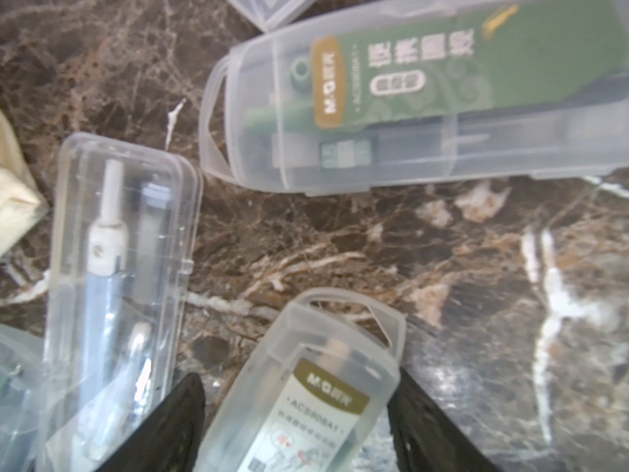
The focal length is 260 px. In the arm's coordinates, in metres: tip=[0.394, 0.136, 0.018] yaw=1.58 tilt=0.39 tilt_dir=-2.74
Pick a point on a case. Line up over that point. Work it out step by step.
Case: pixel (128, 189)
Spot straight below the gripper: (298, 374)
Offset right in the picture ≈ -0.058 m
Offset up in the picture ≈ 0.066 m
Picture right, in the arm's axes = (cos(yaw), sin(yaw)) = (cos(1.58), sin(1.58)) = (-0.009, 1.000)
Picture up, in the arm's axes = (-sin(yaw), cos(yaw)) = (-1.000, -0.009)
Move = offset right * picture right + offset up * picture up = -0.058 * (-0.009, 1.000) + 0.066 * (-1.000, -0.009) = (-0.065, -0.059) m
Target = tip + move = (0.394, 0.136) + (-0.065, -0.059) = (0.329, 0.077) m
Length of the move = sqrt((-0.065)^2 + (-0.059)^2) = 0.088 m
Lined up before the move (within 0.02 m)? 0.088 >= 0.02, so no
